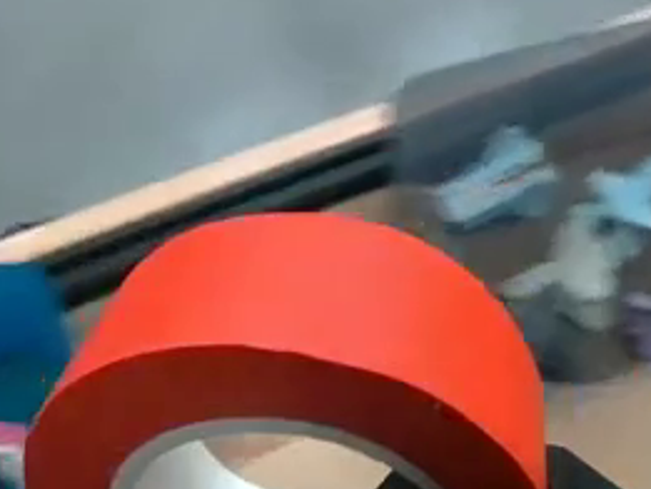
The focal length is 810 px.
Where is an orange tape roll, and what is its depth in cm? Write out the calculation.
Pixel: (295, 323)
Endpoints: (44, 410), (543, 460)
Apparent size = √((543 − 44)² + (460 − 410)²) = 501 px
Real size ≈ 5.2 cm
Depth = focal length × real size ÷ apparent size = 810 × 5.2 ÷ 501 = 8.4 cm
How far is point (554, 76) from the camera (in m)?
0.38
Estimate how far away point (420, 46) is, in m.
1.53
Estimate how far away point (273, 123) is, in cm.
142.7
